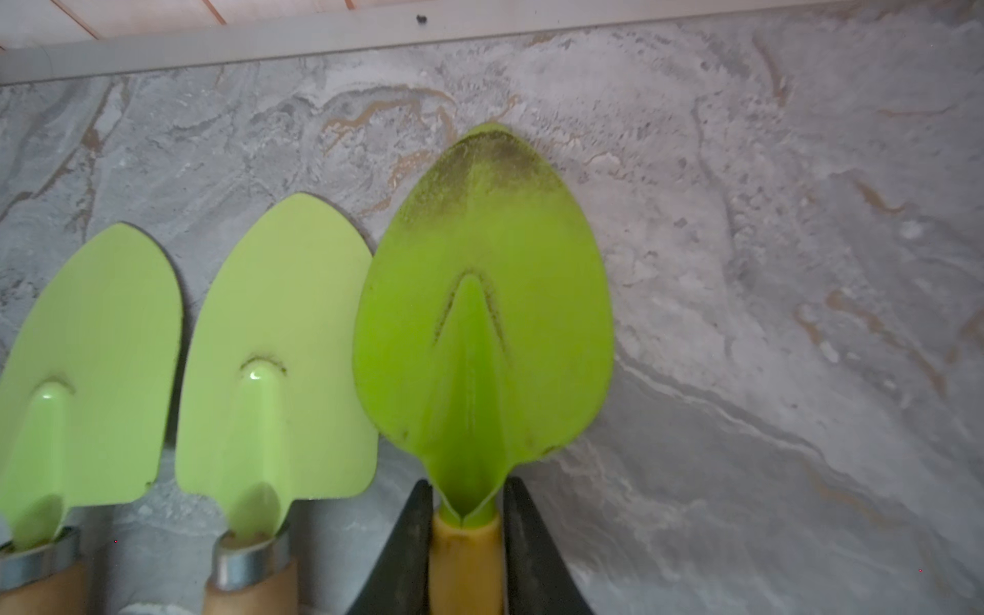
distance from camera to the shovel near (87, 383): 0.116 m
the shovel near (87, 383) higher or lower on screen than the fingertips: Higher
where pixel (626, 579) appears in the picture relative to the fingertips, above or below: Below
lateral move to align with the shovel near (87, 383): Left 0.131 m
